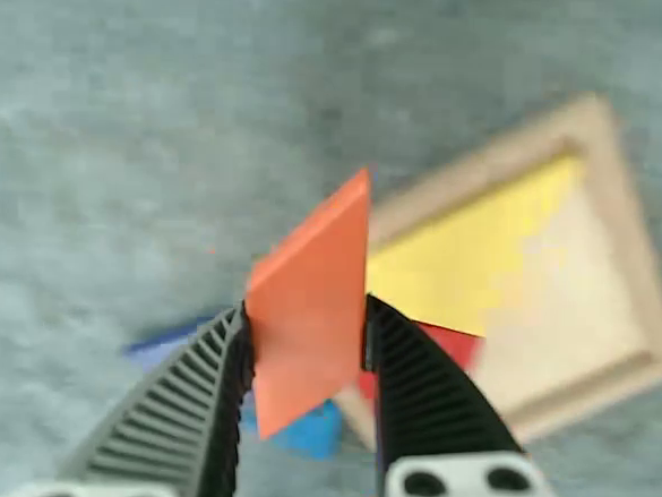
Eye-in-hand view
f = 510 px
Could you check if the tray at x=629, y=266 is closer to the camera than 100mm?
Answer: no
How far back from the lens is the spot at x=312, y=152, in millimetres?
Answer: 163
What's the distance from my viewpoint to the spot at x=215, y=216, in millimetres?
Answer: 169
